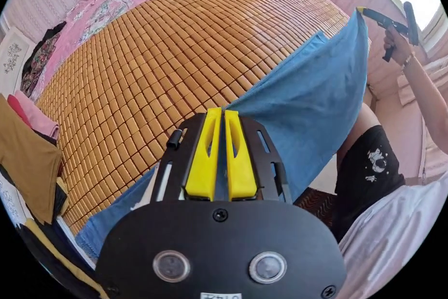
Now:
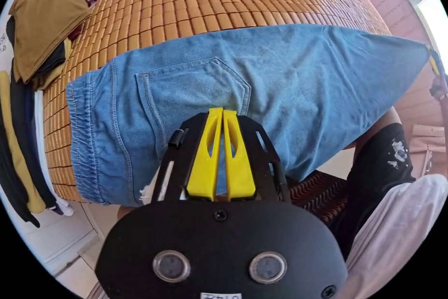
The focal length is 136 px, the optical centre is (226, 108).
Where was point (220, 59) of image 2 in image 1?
hidden
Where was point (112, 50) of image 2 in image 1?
[100, 189]
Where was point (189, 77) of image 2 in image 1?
hidden
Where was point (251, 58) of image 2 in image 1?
hidden
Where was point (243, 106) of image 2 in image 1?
hidden
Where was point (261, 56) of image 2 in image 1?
hidden
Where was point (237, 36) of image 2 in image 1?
hidden
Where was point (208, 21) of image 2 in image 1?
[154, 147]
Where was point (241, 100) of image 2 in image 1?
hidden
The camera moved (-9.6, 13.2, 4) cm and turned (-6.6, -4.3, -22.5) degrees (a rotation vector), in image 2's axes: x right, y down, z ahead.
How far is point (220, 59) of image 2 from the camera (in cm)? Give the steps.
Same point in image 1: hidden, so can't triangulate
Estimated depth ~ 17.6 cm
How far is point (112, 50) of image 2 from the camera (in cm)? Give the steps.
Same point in image 1: (100, 189)
Lens distortion: too large to triangulate
Estimated depth ~ 16.7 cm
